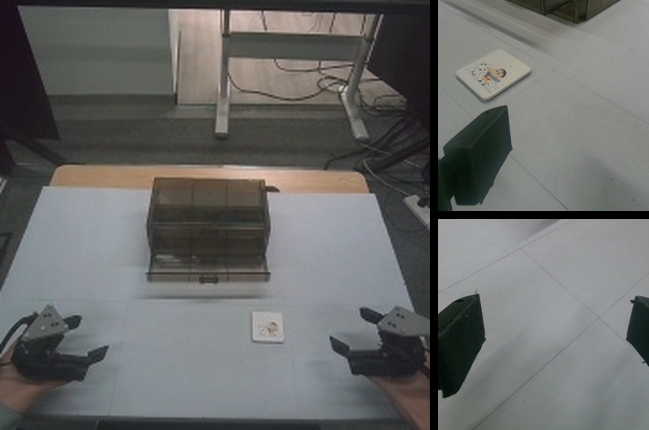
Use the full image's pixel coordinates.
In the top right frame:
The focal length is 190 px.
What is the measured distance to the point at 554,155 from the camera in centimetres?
14.4

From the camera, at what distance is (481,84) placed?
19.2cm

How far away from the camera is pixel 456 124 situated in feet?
0.566

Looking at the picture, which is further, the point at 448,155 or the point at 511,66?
the point at 511,66

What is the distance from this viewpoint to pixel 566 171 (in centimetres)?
13.5

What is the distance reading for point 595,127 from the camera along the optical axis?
0.155 m

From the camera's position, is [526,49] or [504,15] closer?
[526,49]

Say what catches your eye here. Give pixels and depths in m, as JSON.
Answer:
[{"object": "card", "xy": [493, 74], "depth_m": 0.200}]

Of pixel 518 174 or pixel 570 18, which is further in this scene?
pixel 570 18

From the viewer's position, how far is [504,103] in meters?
0.181

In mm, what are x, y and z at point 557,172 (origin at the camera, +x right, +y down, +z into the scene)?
(10, 48, 136)

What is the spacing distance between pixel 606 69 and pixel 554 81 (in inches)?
2.27

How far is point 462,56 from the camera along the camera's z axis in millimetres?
233

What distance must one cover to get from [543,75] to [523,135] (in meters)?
0.072

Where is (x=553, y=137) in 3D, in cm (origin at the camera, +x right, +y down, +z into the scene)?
(0.9, 2.6, 15.4)

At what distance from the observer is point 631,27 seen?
248 mm

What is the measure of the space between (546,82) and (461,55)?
0.112m

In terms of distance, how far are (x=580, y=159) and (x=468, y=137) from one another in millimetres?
92
